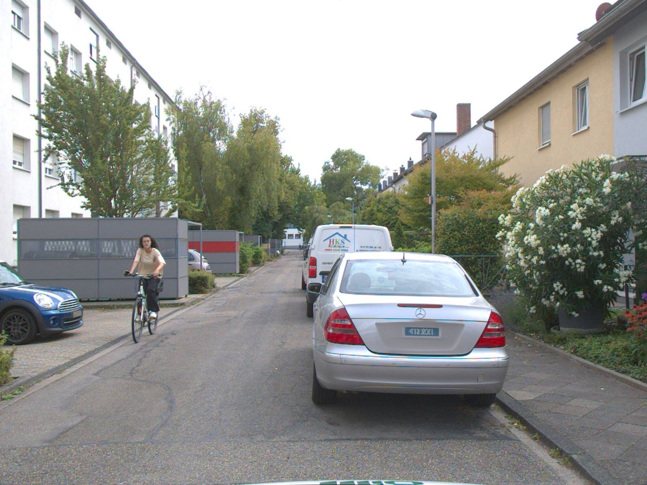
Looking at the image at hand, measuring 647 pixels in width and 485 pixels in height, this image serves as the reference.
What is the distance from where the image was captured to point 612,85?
49.3 feet

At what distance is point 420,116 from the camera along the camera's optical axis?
15.8 meters

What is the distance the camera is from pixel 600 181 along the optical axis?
9.76 m

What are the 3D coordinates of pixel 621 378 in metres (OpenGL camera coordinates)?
(3.20, -1.40, -6.96)

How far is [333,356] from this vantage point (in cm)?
546

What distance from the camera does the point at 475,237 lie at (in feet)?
49.9

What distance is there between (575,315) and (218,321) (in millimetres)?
7310

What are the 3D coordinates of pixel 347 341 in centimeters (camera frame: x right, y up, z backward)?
(20, -79, -545)

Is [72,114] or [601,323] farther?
[72,114]

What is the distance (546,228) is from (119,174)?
17.7 m

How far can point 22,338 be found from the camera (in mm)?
11255

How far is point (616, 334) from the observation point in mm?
9577

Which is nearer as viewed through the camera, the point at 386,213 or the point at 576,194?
the point at 576,194

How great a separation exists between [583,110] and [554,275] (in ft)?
31.0

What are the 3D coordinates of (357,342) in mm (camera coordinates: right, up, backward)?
(286, -799, -5452)

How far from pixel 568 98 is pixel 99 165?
14289mm

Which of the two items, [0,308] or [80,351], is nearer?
[80,351]

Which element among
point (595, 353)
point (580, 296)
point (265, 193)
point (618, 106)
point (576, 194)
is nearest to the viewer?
point (595, 353)

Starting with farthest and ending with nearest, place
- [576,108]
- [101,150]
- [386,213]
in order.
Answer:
[386,213]
[101,150]
[576,108]

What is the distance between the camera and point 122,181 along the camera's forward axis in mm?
22948

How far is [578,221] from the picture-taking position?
30.2ft

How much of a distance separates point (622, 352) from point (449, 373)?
11.2 ft

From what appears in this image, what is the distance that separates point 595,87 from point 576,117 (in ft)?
4.56
